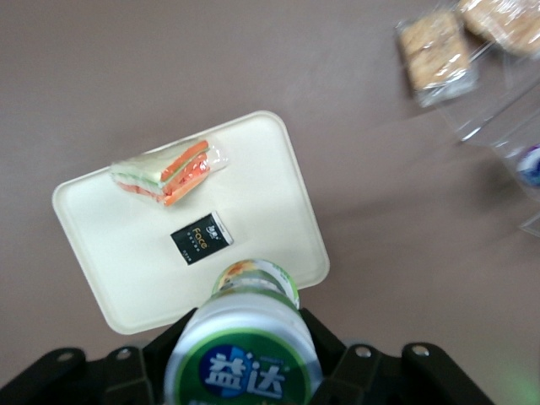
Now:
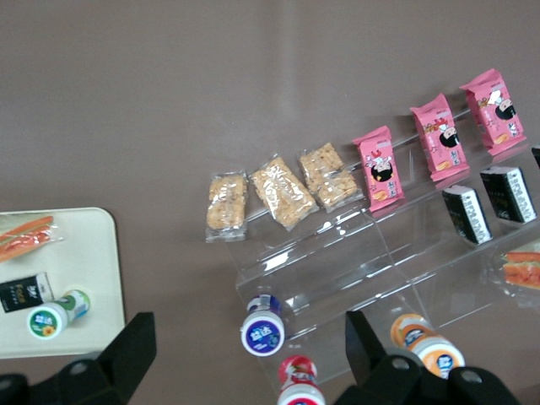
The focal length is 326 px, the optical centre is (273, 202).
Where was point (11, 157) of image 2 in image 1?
[140, 82]
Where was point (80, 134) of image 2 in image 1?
[214, 26]
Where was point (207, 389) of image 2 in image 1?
[439, 302]
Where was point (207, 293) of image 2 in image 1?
[417, 184]
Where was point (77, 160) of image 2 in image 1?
[218, 62]
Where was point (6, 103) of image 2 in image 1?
[117, 16]
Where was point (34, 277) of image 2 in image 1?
[209, 216]
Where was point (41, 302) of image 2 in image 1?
[226, 243]
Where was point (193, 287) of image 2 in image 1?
[399, 181]
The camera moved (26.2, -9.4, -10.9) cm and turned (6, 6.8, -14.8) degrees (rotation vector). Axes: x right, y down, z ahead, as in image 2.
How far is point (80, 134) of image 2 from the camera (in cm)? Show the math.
Match in image 1: (214, 26)
Lens distortion: small
Without the rotation = (214, 26) rotated by (-6, -6.8, 14.8) degrees = (219, 51)
Disparity in x = 219 − 80 = 139 px
Pixels from centre = 219 − 273 = -54 px
Depth = (focal length × move right − pixels from centre × move ahead) / disparity = (326 × 26.2 − (-54) × (-10.9)) / 139 = (8541.2 − 588.6) / 139 = 7952.6 / 139 = 57.2 cm
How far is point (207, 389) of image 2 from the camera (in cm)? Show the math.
Match in image 1: (439, 302)
Lens distortion: small
Without the rotation = (439, 302) rotated by (-6, -6.8, 14.8) degrees = (365, 369)
Disparity in x = 365 − 207 = 158 px
Pixels from centre = 365 − 273 = 92 px
Depth = (focal length × move right − pixels from centre × move ahead) / disparity = (326 × 26.2 − 92 × (-10.9)) / 158 = (8541.2 − (-1002.8)) / 158 = 9544 / 158 = 60.4 cm
